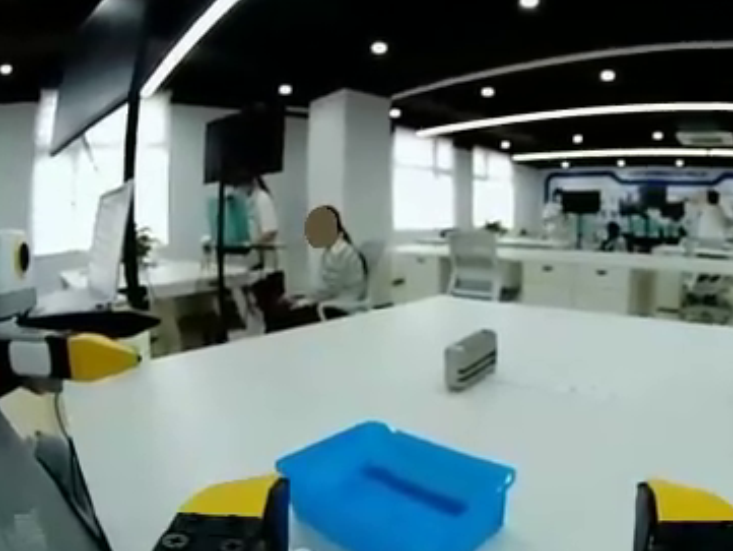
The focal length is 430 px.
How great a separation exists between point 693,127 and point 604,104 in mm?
1252

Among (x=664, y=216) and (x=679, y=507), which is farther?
(x=664, y=216)

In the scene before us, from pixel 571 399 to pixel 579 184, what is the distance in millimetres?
5510

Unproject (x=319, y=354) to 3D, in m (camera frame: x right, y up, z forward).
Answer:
(-0.093, -0.151, 0.818)

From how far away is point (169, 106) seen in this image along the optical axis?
4.067 m

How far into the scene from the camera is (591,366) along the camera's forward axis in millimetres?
645

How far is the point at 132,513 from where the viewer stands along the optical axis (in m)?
0.316

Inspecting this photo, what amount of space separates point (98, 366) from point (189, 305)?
2.796m

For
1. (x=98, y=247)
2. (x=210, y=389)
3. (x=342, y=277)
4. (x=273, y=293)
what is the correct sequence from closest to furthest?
(x=210, y=389)
(x=98, y=247)
(x=342, y=277)
(x=273, y=293)

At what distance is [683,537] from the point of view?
82 mm

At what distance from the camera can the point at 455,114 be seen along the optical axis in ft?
16.754

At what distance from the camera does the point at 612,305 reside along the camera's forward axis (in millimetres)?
2360

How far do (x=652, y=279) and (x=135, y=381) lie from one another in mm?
3362

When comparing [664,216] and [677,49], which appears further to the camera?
[664,216]

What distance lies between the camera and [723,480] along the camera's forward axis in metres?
0.271

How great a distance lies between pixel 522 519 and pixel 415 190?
5.228 meters

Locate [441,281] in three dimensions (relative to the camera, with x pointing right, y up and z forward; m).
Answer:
(0.603, -0.051, 3.418)

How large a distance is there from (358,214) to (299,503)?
4146 millimetres

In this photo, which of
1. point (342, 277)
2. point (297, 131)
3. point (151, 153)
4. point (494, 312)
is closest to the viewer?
point (494, 312)

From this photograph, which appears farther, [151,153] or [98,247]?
[151,153]

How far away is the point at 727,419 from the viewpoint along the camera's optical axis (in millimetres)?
378

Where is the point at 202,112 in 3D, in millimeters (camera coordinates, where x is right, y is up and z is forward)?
(-1917, 1777, 4343)

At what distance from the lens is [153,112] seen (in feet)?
12.977
